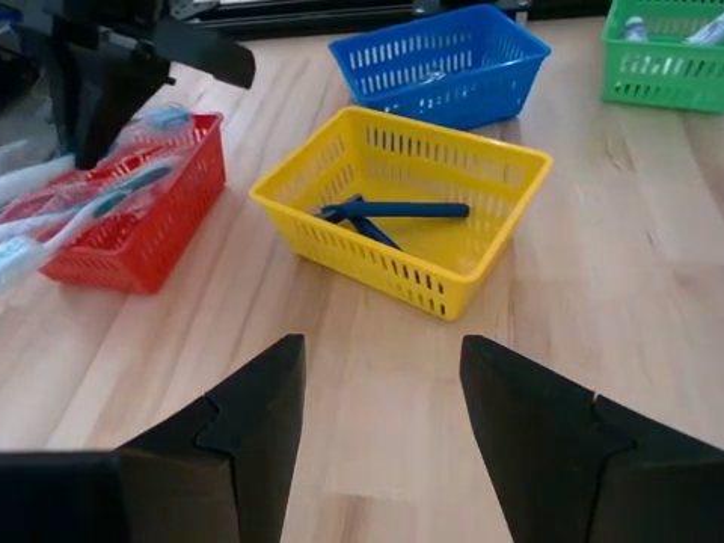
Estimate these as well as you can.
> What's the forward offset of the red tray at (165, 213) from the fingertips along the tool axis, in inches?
8.8 inches
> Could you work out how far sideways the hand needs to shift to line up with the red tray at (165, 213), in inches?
Left by 5.1 inches
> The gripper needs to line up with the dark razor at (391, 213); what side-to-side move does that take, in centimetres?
Right by 2.2 centimetres
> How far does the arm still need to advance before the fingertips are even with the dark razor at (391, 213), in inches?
8.8 inches
